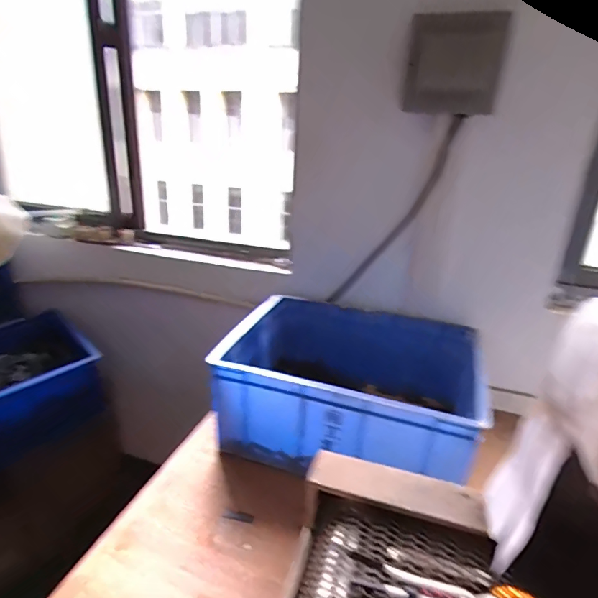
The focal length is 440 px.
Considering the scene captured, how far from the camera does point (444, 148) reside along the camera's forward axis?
3.289 feet

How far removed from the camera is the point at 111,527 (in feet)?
2.50

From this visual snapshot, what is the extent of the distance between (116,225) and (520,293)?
4.073 ft

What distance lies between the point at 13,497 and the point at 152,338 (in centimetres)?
79.7

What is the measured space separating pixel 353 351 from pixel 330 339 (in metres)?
0.07

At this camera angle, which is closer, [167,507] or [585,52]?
[167,507]

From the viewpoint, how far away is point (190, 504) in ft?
2.69

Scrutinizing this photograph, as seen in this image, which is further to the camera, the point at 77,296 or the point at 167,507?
the point at 77,296

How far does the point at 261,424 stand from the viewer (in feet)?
2.92

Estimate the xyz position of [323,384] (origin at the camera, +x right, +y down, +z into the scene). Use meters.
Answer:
(0.045, 0.163, 0.824)

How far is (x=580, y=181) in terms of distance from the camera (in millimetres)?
1019

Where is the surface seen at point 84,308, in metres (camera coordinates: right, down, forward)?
(-0.709, 0.033, 1.421)

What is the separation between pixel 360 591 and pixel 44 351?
1.35 m

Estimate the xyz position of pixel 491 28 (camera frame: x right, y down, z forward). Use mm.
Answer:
(377, -532, 869)

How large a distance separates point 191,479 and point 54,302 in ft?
2.74

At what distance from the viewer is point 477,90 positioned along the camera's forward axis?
3.057 feet

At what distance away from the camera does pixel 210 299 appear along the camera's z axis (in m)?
1.59

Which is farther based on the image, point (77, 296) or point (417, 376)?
point (77, 296)

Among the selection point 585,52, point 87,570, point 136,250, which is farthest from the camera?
point 136,250

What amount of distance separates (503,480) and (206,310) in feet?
4.03

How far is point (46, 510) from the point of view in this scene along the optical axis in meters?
1.64

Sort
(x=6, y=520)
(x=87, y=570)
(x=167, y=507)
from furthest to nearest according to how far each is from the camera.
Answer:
(x=6, y=520) → (x=167, y=507) → (x=87, y=570)

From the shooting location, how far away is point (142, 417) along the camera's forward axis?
1.77 m
